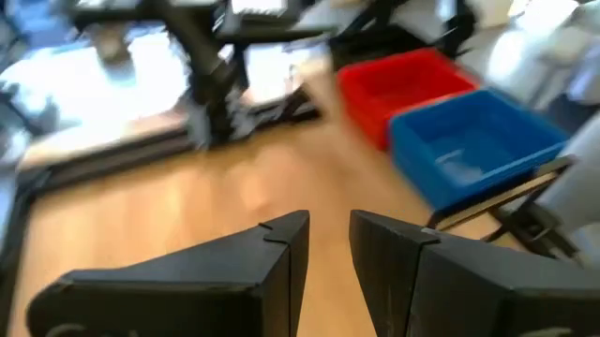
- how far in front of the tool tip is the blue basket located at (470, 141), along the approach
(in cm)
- 31.2 centimeters
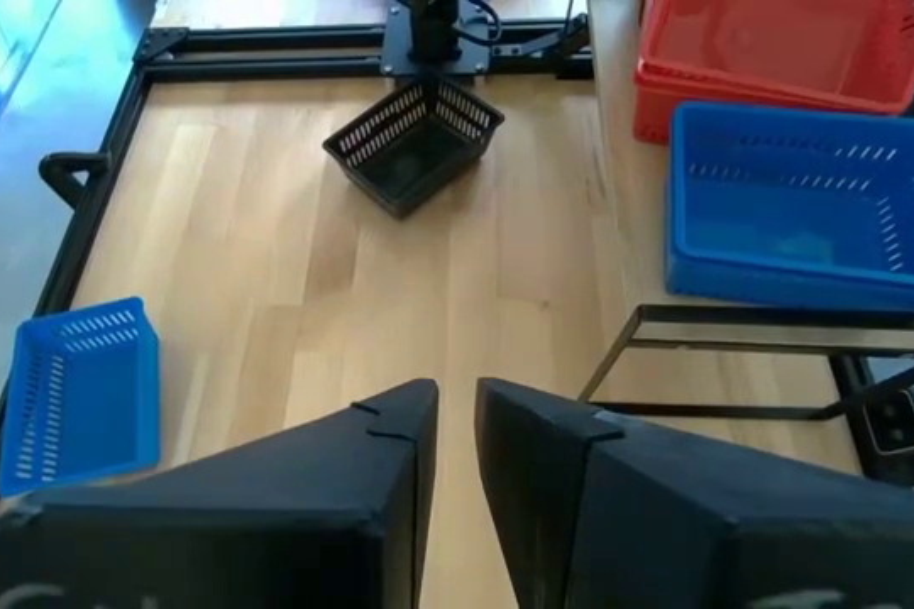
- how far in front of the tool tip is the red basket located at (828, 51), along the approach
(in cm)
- 32.8 centimeters
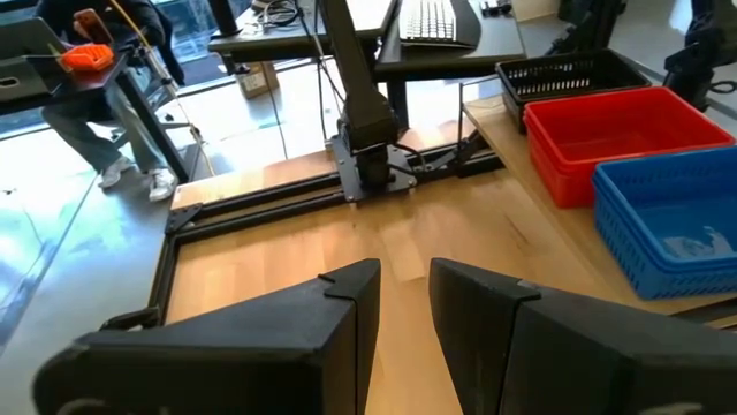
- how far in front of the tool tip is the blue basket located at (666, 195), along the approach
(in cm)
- 25.4 centimeters
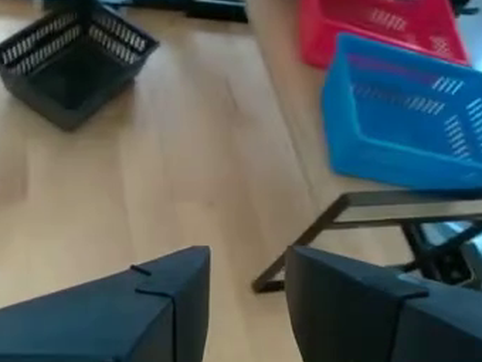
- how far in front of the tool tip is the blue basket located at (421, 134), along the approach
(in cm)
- 32.6 centimeters
